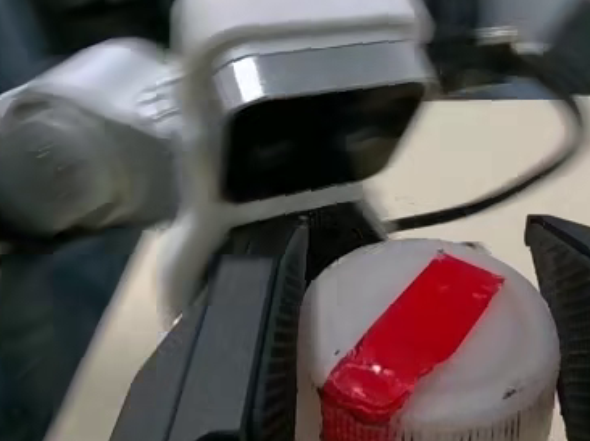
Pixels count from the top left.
- need distance the surface at (355, 124) to the white cap near (427, 377)
- 66 mm
- Tell me the distance from the viewpoint to the white cap near (427, 377).
- 79 mm
- Need to know the nearer one: the surface at (355, 124) or the surface at (563, 313).
- the surface at (563, 313)
- Tell me: the surface at (197, 142) or the surface at (216, 387), which is nearer the camera?
- the surface at (216, 387)
- How far are the surface at (147, 65) and the surface at (585, 306) from each other?
- 190 mm
- Relative to the camera, is the surface at (378, 377) farther off than the surface at (147, 65)? Write 1 for yes and 0 for no.
- 0
- Estimate depth: the surface at (585, 306).
- 78 mm
